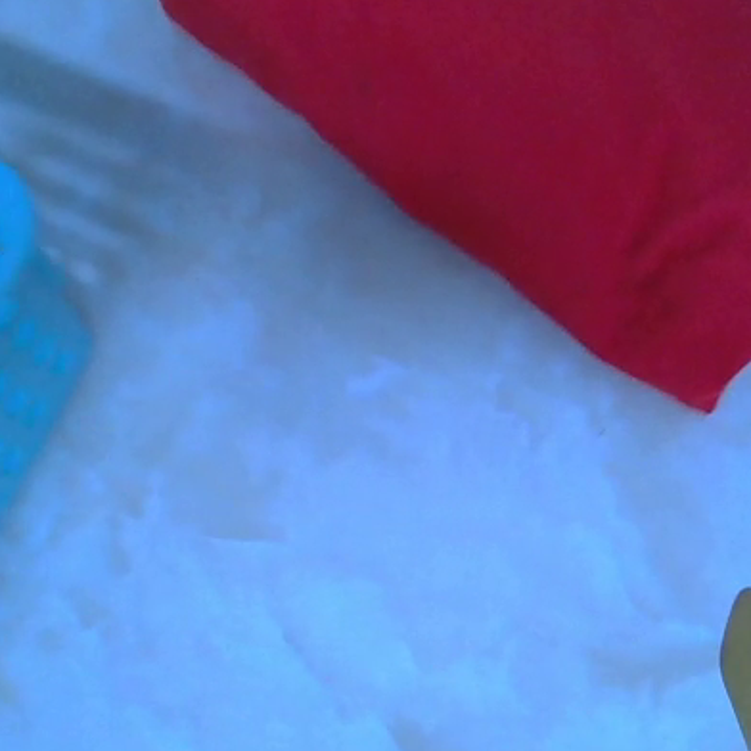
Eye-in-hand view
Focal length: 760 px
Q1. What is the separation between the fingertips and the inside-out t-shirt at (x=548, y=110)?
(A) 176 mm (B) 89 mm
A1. A

